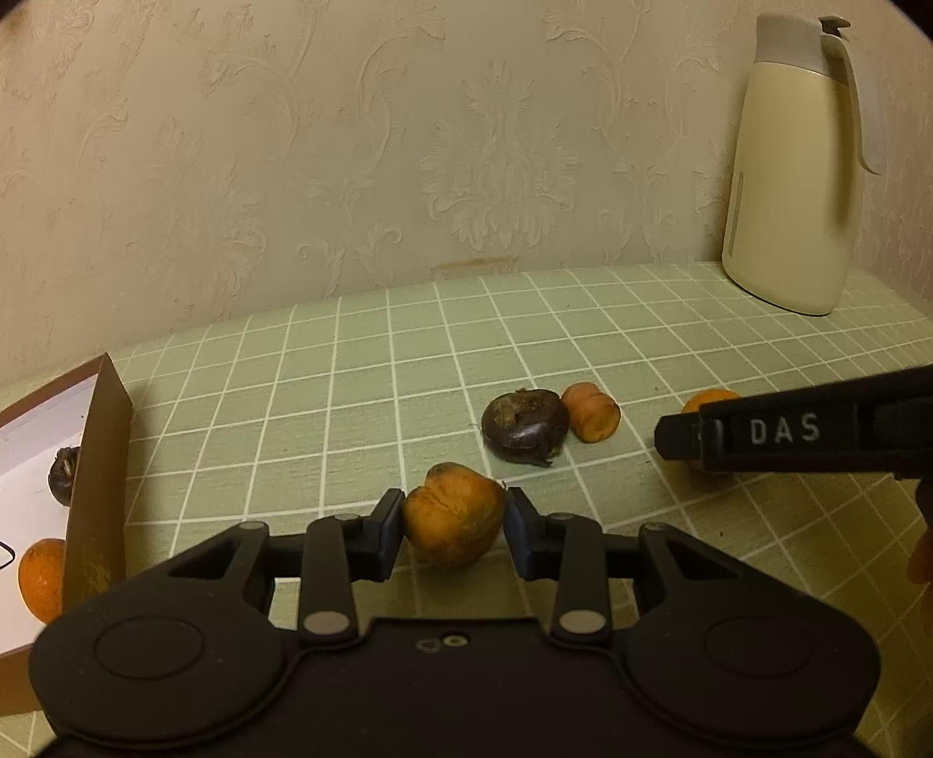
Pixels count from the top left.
Estimate the distance that separates the orange carrot chunk at (x=454, y=513) and the cardboard box at (x=95, y=484). Answer in centimeters. A rough figure will do. Digits only. Answer: 17
Can you tell whether the orange carrot chunk at (x=454, y=513) is broader than 2 centimetres? Answer: Yes.
Can you tell how far the cardboard box at (x=95, y=484) is from the camera, in centimeters? A rough figure will do. Digits only. Answer: 15
At what distance from the camera does the orange carrot chunk at (x=454, y=513) appear, in centimeters? A rough figure will do. Digits only. Answer: 13
